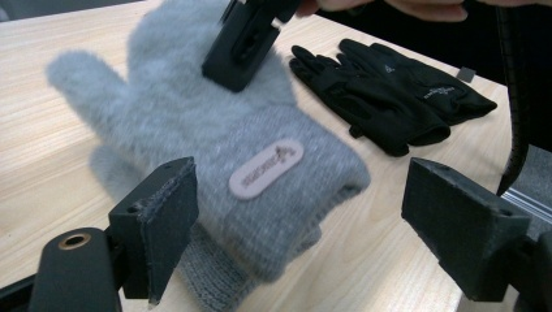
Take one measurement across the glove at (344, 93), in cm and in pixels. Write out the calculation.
True size ≈ 19.3 cm
Edges: (290, 62), (429, 143)
Apparent size = sqrt((429 - 290)^2 + (143 - 62)^2) = 161 px
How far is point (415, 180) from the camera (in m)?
0.091
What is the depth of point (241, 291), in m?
0.152
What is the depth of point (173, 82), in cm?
13.9
